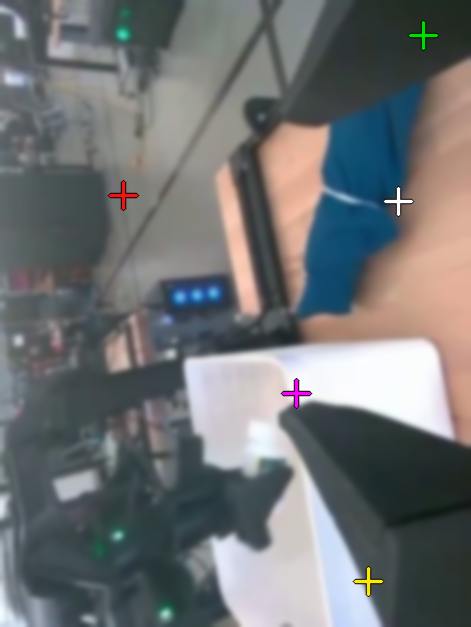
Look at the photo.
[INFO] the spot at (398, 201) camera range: 509 millimeters
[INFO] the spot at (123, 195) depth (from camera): 5113 millimeters
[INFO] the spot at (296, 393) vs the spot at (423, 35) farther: the spot at (296, 393)
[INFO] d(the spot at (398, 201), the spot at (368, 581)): 510 millimeters
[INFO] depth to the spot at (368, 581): 64 millimeters
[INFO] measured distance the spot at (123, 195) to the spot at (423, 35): 5413 millimeters
